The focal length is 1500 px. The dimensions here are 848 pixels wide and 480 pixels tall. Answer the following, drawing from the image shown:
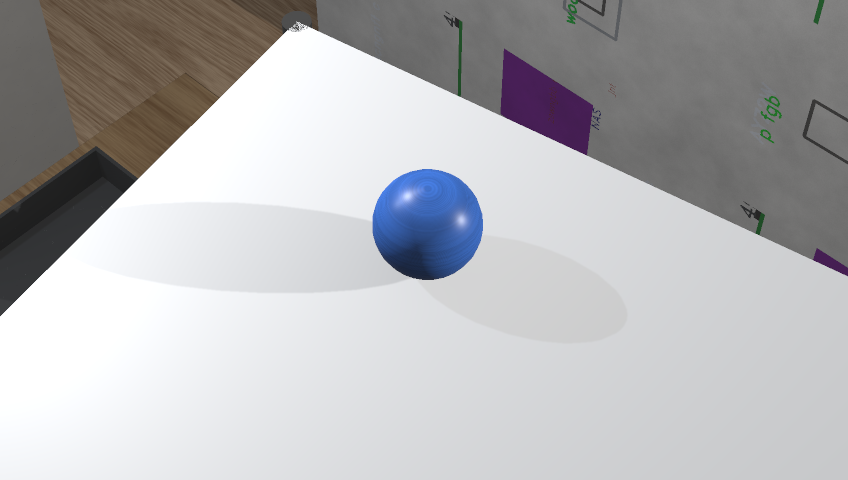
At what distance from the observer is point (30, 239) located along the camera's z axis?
1.25 metres

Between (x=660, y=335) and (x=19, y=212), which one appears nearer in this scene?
(x=660, y=335)

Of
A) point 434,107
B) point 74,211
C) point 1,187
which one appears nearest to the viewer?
point 434,107

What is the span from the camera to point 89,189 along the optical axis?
4.199 ft

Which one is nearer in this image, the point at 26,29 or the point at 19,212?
the point at 19,212

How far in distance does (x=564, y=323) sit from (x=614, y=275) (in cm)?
2.9

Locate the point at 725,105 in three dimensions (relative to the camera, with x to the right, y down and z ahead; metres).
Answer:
(0.230, -0.103, 1.144)

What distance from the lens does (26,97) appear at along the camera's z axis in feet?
5.29

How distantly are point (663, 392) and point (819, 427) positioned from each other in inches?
2.10

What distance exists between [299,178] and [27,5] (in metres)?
1.05

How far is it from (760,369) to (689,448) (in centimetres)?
4.2

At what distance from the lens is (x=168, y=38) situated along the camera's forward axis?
248.0 cm

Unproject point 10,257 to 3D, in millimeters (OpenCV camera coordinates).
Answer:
(-340, 14, 1235)

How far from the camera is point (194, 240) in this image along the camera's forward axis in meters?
0.56

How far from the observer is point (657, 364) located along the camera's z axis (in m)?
0.53

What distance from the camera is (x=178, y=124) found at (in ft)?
4.36

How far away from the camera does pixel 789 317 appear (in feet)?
1.76

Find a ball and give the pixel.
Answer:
(427,224)
